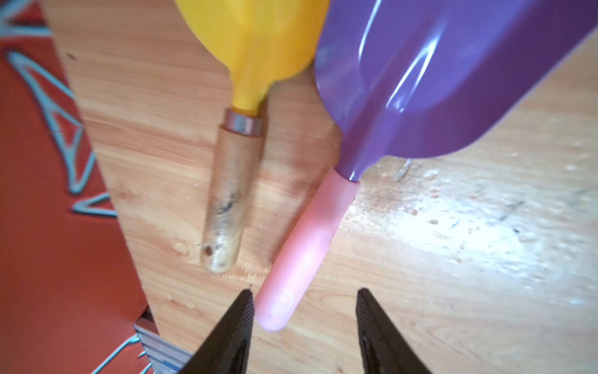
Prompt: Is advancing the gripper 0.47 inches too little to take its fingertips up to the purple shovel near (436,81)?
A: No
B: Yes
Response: B

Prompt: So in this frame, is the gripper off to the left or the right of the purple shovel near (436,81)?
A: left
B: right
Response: A

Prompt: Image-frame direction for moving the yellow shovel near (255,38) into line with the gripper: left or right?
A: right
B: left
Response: A

